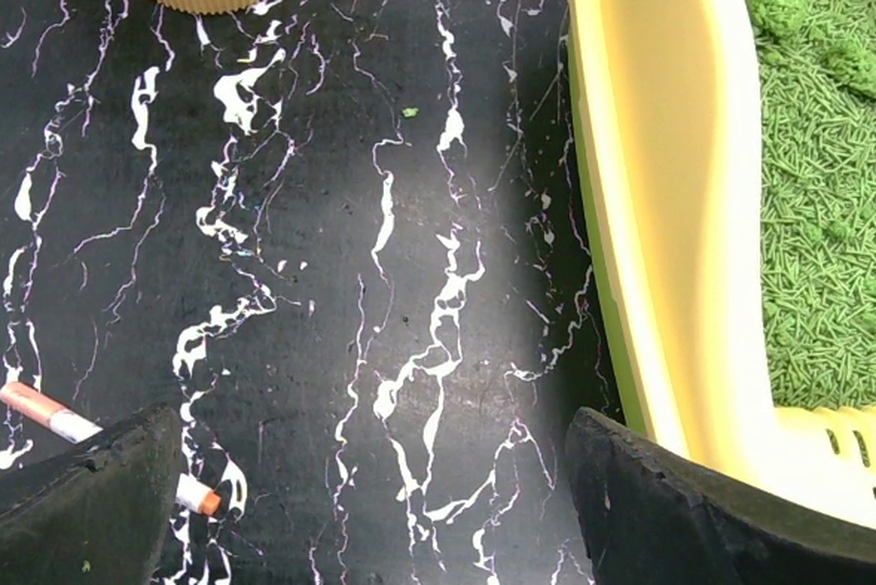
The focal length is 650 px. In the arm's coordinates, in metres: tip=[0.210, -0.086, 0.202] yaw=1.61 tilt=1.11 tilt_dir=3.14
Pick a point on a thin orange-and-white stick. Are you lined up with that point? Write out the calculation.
Thin orange-and-white stick: pixel (52, 414)
Where the gripper would land, going straight down: (350, 464)
Offset right in the picture ≈ -0.149 m
Offset up in the picture ≈ 0.024 m
Picture right, in the arm's axes = (cos(yaw), sin(yaw)) = (cos(1.61), sin(1.61)) = (-0.039, 0.999)
Picture up, in the arm's axes = (-sin(yaw), cos(yaw)) = (-0.999, -0.039)
Move = offset right · picture right + offset up · picture up = -0.149 · (-0.039, 0.999) + 0.024 · (-0.999, -0.039) = (-0.018, -0.150) m
New position = tip + move = (0.210, -0.086) + (-0.018, -0.150) = (0.192, -0.236) m
Length of the move = √((-0.018)² + (-0.150)²) = 0.151 m
Lined up (within 0.02 m)? 0.151 ≥ 0.02, so no
